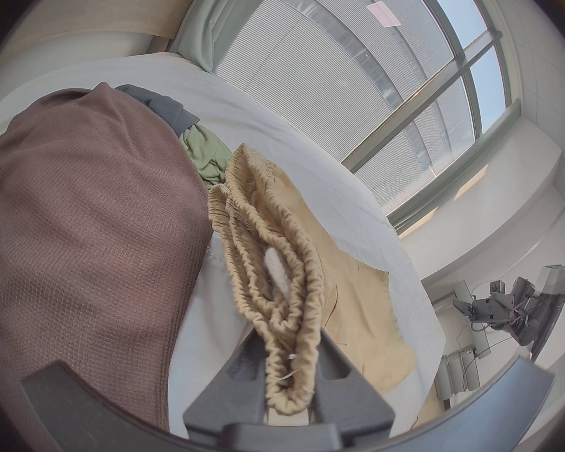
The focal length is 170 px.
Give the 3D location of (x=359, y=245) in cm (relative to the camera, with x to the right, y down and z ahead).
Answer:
(21.7, 5.3, 44.4)

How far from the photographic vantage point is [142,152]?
0.126 meters

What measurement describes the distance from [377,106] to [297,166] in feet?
4.015

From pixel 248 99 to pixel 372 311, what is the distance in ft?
3.154

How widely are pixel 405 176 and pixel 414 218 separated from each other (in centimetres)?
54.4

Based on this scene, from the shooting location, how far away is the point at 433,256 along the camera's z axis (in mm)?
1467

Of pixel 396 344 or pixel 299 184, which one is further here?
pixel 299 184

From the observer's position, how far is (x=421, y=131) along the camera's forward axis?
1123 mm

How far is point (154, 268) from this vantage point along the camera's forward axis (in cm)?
9.4

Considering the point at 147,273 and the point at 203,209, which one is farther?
the point at 203,209

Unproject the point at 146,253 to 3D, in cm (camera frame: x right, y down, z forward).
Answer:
(-9.3, 1.8, 9.3)

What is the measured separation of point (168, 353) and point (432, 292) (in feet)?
9.297

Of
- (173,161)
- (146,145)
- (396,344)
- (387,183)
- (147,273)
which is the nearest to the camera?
(147,273)

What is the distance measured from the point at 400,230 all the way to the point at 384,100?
1.504 metres

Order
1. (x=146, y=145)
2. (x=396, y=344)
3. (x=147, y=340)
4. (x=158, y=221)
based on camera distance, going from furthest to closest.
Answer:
(x=396, y=344) → (x=146, y=145) → (x=158, y=221) → (x=147, y=340)

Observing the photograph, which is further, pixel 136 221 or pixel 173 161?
pixel 173 161

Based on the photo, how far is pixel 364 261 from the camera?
40.1cm

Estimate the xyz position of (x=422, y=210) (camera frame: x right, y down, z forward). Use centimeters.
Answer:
(166.7, -19.7, 162.4)

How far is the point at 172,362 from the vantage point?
0.081 m

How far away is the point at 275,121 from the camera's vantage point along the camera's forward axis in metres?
0.744

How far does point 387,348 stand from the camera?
0.744 feet

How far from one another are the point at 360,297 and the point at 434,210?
7.085ft

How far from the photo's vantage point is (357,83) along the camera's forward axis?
0.930 m
